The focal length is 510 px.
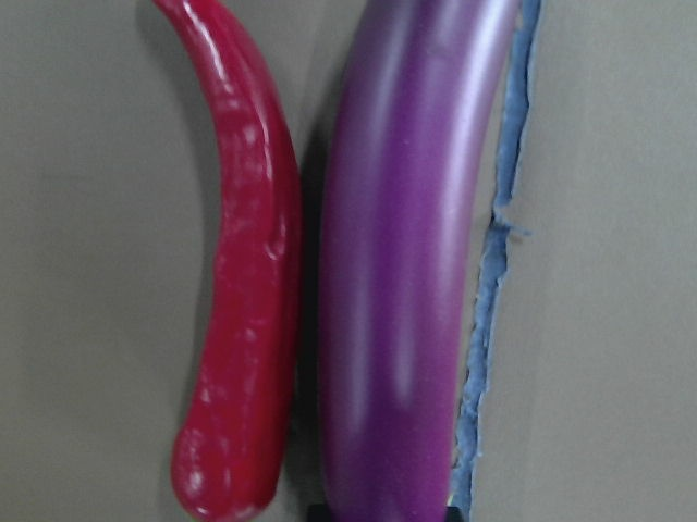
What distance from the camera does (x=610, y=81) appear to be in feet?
0.546

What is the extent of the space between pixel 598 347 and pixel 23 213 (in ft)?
0.634

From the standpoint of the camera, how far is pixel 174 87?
163mm

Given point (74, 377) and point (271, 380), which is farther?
point (74, 377)

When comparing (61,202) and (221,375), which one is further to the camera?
(61,202)

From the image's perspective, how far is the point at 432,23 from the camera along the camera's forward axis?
4.97 inches

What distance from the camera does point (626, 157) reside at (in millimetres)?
167

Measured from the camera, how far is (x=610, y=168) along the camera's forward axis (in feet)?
0.548

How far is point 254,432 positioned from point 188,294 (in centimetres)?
5.1

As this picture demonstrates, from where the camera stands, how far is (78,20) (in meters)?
0.161

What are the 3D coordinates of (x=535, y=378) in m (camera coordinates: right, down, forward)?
(0.062, 0.038, 0.169)

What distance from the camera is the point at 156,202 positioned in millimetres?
164

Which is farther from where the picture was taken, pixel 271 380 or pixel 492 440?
pixel 492 440

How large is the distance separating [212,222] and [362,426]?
0.263 feet

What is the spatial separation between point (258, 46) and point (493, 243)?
10.0 cm

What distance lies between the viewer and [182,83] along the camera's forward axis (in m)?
0.163

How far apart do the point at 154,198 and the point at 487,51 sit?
0.358 ft

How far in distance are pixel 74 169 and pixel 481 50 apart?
129mm

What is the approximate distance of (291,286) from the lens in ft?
0.470

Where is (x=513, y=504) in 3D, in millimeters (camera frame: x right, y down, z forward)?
(55, 81, 169)

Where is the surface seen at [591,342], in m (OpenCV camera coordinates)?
(0.081, 0.026, 0.169)
